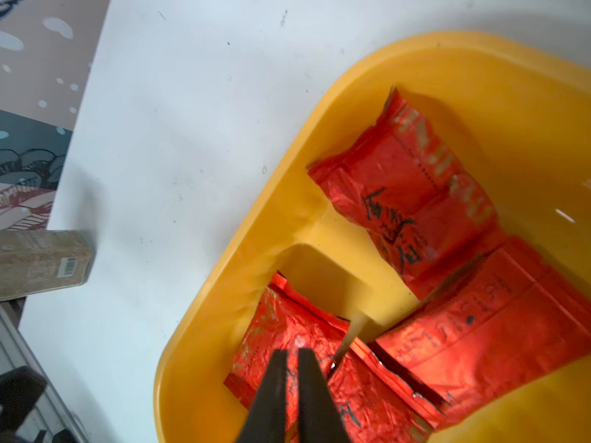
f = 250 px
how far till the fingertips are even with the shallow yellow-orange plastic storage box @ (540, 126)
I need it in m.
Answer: 0.040 m
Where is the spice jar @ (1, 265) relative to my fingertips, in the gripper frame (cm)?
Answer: Left by 24.9 cm; down by 4.1 cm; forward by 11.0 cm
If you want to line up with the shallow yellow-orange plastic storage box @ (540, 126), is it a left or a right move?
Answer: Right
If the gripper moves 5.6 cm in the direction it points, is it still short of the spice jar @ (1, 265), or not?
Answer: Yep
